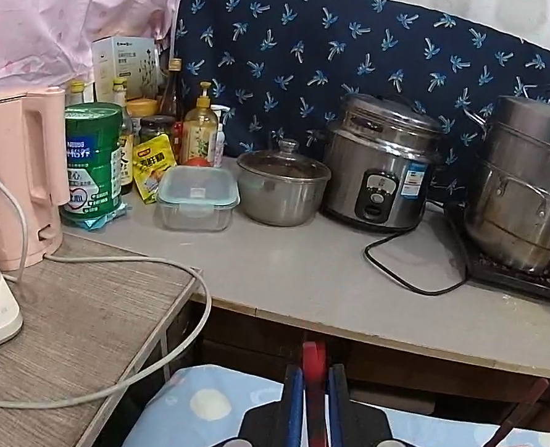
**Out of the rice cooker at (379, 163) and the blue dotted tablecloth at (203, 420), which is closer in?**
blue dotted tablecloth

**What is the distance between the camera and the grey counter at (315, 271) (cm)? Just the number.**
61.6

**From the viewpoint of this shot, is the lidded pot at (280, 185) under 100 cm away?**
Yep

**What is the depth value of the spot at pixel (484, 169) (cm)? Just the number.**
66.5

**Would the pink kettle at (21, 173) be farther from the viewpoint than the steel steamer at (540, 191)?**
Nope

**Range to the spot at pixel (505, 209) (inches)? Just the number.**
24.4

